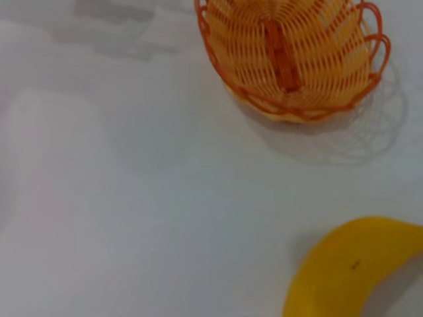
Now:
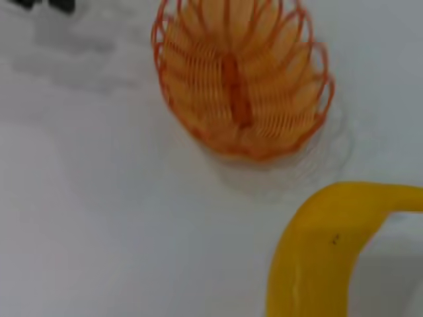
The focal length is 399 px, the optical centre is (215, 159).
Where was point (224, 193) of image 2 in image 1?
[270, 157]
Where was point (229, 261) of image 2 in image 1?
[278, 224]
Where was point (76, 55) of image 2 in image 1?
[117, 27]
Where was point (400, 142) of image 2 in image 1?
out of view
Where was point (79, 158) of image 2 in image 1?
[123, 125]
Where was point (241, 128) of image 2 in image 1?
[287, 92]
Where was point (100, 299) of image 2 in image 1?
[147, 260]
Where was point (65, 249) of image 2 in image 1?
[111, 212]
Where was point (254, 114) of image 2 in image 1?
[300, 78]
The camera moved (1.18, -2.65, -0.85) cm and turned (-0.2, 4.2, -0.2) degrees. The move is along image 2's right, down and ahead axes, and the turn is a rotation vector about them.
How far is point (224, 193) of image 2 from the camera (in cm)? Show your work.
Match in image 1: (270, 157)
Lens distortion: small
Corrected for the turn = (270, 157) rotated by (0.2, -4.2, 0.2) degrees = (240, 156)
Shift in y = 156 - 193 = -37 px
Pixels from centre = 156 - 159 = -3 px
Depth = (focal length * move down - pixels from centre * move ahead) / shift = (399 * (-2.65) - (-3) * (-0.85)) / (-37) = (-1057.35 - 2.55) / (-37) = -1059.9 / (-37) = 28.6 cm
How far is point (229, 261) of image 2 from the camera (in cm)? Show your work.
Match in image 1: (278, 224)
Lens distortion: small
Corrected for the turn = (278, 224) rotated by (0.2, -4.2, 0.2) degrees = (248, 222)
Shift in y = 222 - 261 = -39 px
Pixels from centre = 222 - 159 = 63 px
Depth = (focal length * move down - pixels from centre * move ahead) / shift = (399 * (-2.65) - 63 * (-0.85)) / (-39) = (-1057.35 - (-53.55)) / (-39) = -1003.8 / (-39) = 25.7 cm
